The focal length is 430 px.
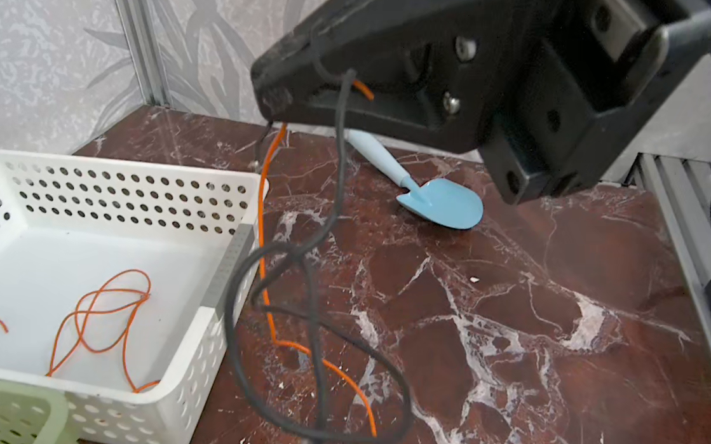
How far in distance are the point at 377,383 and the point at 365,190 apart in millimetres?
237

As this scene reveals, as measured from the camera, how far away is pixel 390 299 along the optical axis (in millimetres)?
385

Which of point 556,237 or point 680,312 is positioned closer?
point 680,312

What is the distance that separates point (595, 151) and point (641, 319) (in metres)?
0.32

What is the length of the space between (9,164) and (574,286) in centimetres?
54.9

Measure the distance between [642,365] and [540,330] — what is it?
74 millimetres

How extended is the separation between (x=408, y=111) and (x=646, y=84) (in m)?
0.07

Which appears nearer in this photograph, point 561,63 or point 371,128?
point 561,63

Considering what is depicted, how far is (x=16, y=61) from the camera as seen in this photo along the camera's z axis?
49.9 centimetres

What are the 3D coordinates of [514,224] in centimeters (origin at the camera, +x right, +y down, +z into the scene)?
(16.6, 0.4, 47.1)

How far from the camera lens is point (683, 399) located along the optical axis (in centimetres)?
32.7

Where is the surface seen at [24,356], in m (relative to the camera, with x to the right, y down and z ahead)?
(-0.265, 0.101, 0.316)

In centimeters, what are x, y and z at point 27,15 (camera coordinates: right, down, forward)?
(-40.9, -24.0, 50.6)

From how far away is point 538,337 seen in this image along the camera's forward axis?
1.190 feet

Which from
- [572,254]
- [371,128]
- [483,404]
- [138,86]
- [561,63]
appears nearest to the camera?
[561,63]

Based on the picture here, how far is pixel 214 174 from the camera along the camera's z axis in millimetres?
375

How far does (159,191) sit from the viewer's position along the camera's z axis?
0.39 meters

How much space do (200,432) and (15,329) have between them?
0.19 meters

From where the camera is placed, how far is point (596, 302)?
1.292 ft

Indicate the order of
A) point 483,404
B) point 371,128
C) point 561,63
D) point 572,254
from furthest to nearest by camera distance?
point 572,254 → point 483,404 → point 371,128 → point 561,63

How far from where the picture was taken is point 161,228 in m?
0.41

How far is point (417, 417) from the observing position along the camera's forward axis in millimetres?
304

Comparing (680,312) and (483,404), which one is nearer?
(483,404)
